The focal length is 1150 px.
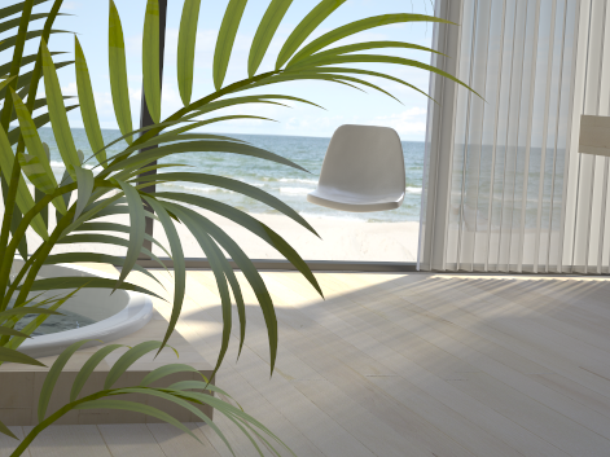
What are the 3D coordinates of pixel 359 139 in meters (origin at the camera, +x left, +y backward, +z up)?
(-0.23, -4.87, 0.38)

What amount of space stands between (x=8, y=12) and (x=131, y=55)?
1392 centimetres

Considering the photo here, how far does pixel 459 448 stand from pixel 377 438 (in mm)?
189

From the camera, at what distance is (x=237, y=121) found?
1530cm

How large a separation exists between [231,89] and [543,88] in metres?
4.42

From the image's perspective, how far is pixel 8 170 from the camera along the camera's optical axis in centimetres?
109

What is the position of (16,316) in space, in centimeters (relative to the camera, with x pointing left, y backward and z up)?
(25, -100, -8)

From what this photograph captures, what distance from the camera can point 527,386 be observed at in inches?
133

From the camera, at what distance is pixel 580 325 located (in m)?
4.37

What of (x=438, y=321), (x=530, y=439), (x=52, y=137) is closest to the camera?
(x=530, y=439)

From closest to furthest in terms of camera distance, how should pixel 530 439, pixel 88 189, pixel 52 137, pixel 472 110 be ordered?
pixel 88 189, pixel 530 439, pixel 472 110, pixel 52 137

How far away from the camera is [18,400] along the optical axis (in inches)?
104

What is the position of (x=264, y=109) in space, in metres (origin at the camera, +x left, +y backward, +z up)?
(0.54, -15.33, 1.60)

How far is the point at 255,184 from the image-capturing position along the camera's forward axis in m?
15.5

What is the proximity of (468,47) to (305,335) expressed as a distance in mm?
1916

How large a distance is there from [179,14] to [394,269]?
10.4m

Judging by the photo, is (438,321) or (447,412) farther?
(438,321)

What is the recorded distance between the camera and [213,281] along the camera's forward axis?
4718mm

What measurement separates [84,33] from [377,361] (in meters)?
12.0

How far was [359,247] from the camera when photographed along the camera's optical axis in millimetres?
15692

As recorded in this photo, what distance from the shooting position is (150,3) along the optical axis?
1.01 meters

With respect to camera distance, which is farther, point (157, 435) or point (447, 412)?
point (447, 412)

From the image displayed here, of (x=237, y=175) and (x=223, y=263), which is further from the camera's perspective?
(x=237, y=175)
